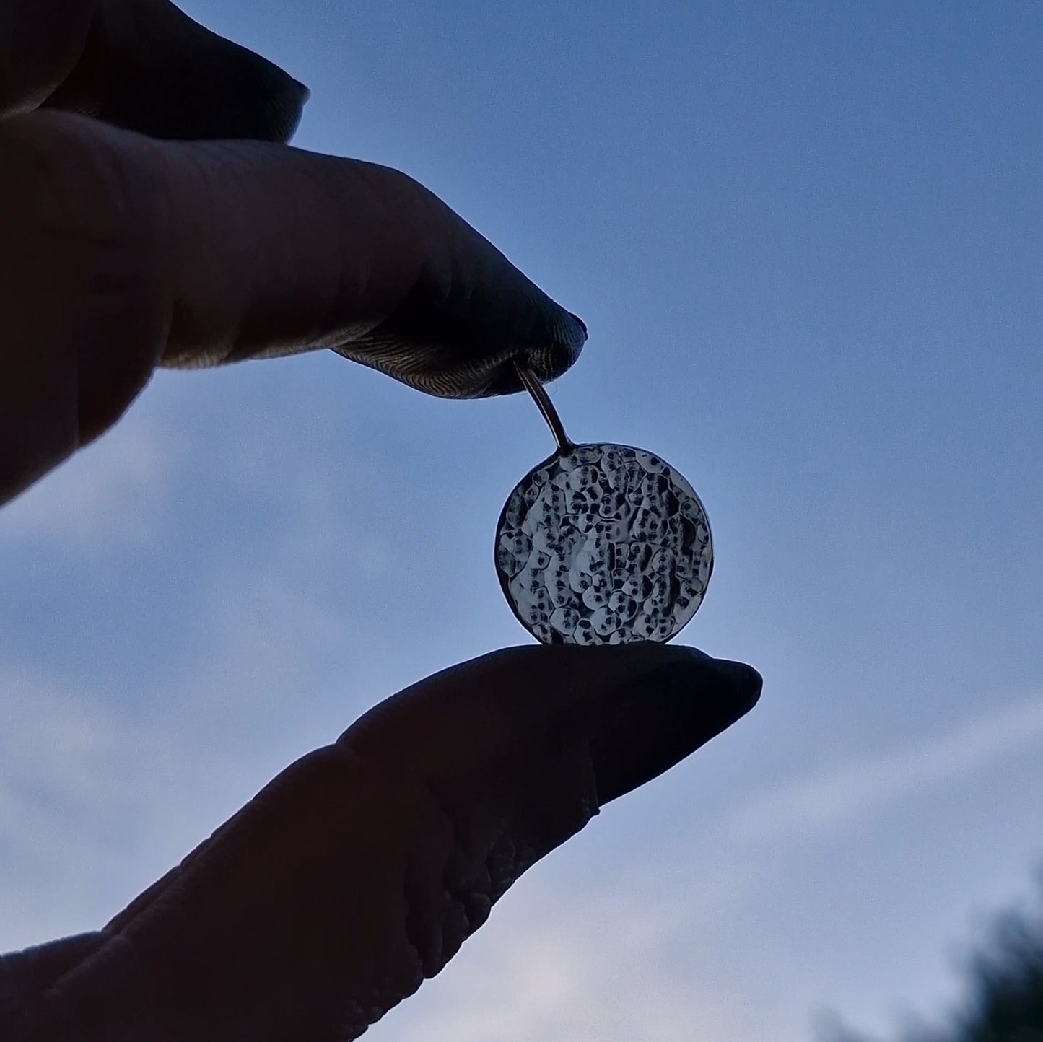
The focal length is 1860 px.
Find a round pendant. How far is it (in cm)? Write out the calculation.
Location: (602, 543)
Edges: (520, 369), (675, 634)
Size in the image = √((675 − 520)² + (634 − 369)²) = 307 px
True size ≈ 2.5 cm
Depth = focal length × true size ÷ size in the image = 1860 × 2.5 ÷ 307 = 15.1 cm
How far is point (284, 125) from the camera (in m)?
0.148
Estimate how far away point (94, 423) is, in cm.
11.4
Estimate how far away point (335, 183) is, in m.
0.128
